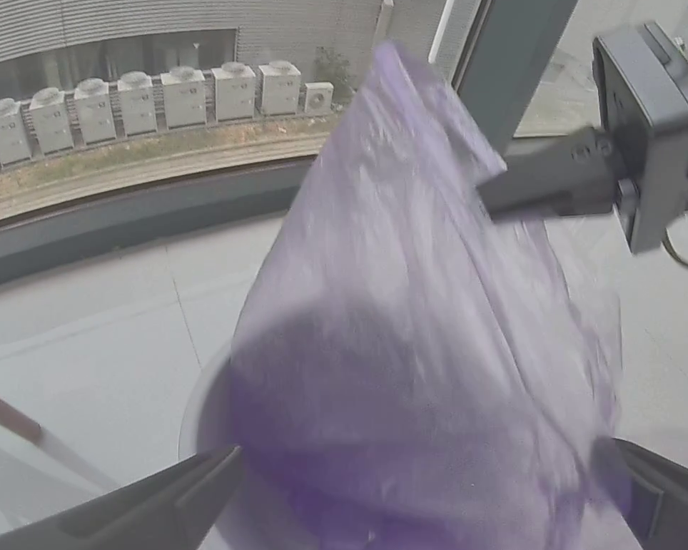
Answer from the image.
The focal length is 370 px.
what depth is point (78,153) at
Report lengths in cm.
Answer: 51.9
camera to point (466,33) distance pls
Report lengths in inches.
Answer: 25.9
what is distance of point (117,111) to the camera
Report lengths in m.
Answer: 0.510
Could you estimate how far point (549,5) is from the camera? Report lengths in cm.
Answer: 49.6
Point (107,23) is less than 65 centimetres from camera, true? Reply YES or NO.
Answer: YES
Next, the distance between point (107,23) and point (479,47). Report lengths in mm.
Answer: 668
